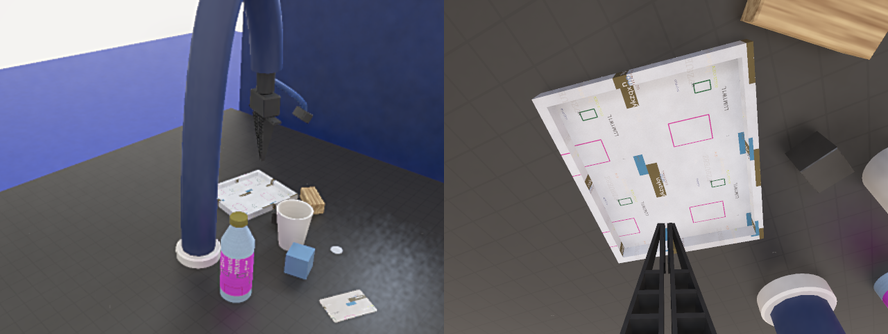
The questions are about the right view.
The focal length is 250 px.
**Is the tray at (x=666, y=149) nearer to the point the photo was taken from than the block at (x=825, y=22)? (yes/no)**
no

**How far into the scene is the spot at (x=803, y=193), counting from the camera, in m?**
around 0.236 m

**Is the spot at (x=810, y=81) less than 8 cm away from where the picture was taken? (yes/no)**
no

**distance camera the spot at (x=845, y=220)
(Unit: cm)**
around 25.6 cm

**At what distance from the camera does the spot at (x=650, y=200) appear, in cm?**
around 23.5 cm

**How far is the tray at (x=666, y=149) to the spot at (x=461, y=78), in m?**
around 0.155 m

